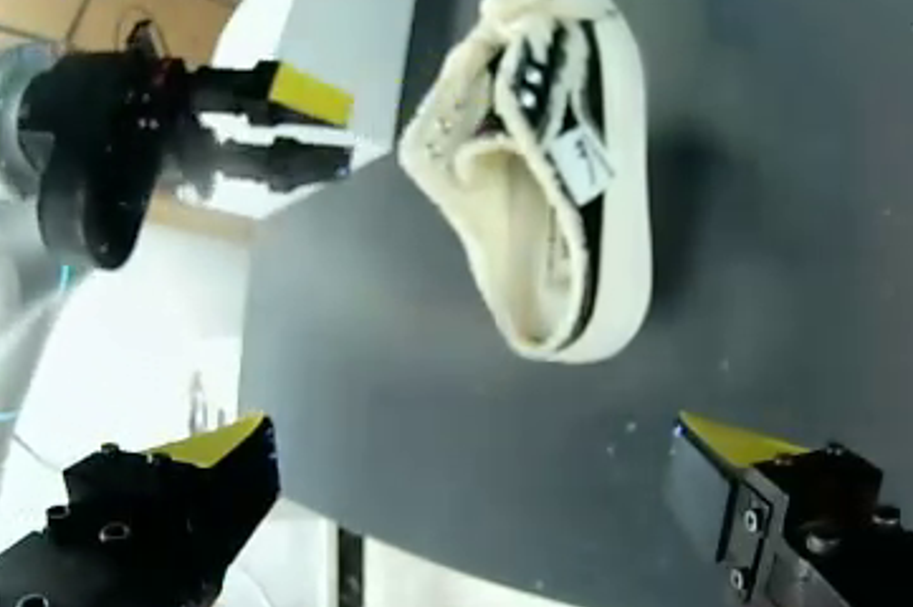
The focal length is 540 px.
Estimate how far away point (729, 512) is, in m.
0.08
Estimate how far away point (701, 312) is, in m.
0.25
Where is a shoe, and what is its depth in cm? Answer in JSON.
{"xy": [522, 145], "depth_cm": 24.0}
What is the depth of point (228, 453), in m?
0.09
